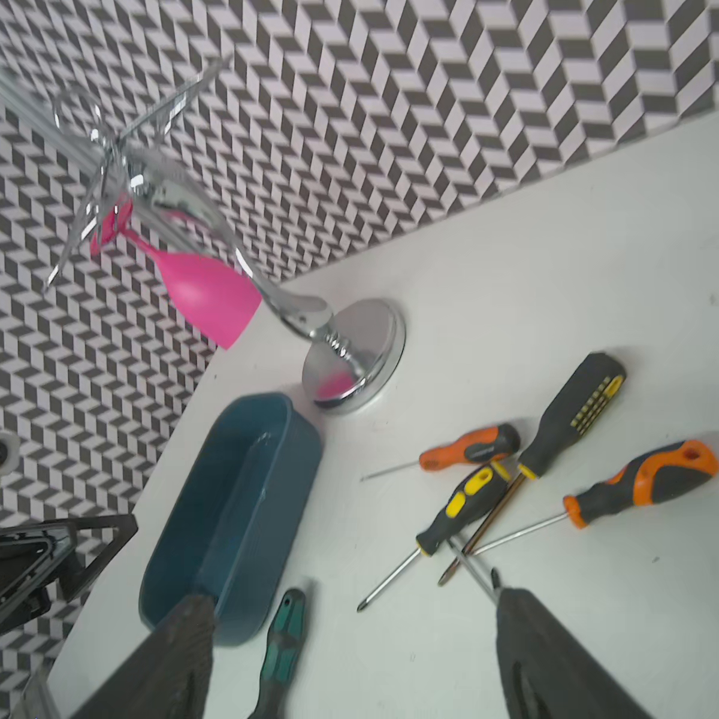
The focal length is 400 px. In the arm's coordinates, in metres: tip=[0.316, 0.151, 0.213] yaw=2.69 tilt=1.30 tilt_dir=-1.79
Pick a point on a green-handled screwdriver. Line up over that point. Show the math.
Green-handled screwdriver: at (284, 636)
Spot straight below the gripper: (567, 701)
Error right in the image ≈ -0.194 m
Error up in the image ≈ 0.048 m
Image right, in the arm's axes = (cos(yaw), sin(yaw)) = (cos(2.69), sin(2.69)) = (-0.900, 0.436)
Image up, in the arm's axes = (-sin(yaw), cos(yaw)) = (-0.436, -0.900)
Move = error right × image right + error up × image up = -0.194 × (-0.900, 0.436) + 0.048 × (-0.436, -0.900) = (0.154, -0.128) m
New position = tip + move = (0.316, 0.151) + (0.154, -0.128) = (0.470, 0.023) m
Distance to move = √(0.154² + (-0.128)²) = 0.200 m
Lined up to begin with (within 0.02 m)? 0.200 ≥ 0.02, so no
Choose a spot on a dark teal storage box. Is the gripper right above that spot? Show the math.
Dark teal storage box: at (221, 498)
Spot straight below the gripper: (567, 701)
Error right in the image ≈ -0.317 m
Error up in the image ≈ 0.198 m
Image right, in the arm's axes = (cos(yaw), sin(yaw)) = (cos(2.69), sin(2.69)) = (-0.900, 0.436)
Image up, in the arm's axes = (-sin(yaw), cos(yaw)) = (-0.436, -0.900)
Move = error right × image right + error up × image up = -0.317 × (-0.900, 0.436) + 0.198 × (-0.436, -0.900) = (0.199, -0.316) m
New position = tip + move = (0.316, 0.151) + (0.199, -0.316) = (0.515, -0.165) m
Distance to move = √(0.199² + (-0.316)²) = 0.373 m
Lined up (within 0.02 m)? 0.373 ≥ 0.02, so no
